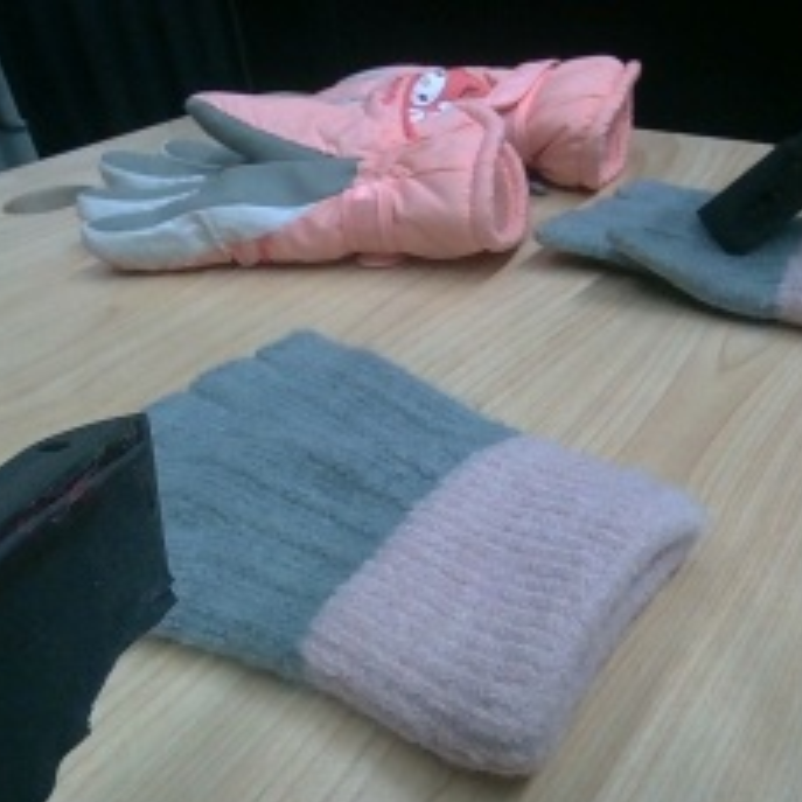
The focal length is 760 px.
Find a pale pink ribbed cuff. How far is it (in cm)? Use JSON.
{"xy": [460, 642], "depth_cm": 14.2}
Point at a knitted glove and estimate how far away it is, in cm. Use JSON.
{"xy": [422, 562], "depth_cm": 16.0}
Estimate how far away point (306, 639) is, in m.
0.15
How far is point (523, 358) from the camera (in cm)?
25.5
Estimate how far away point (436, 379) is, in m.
0.25
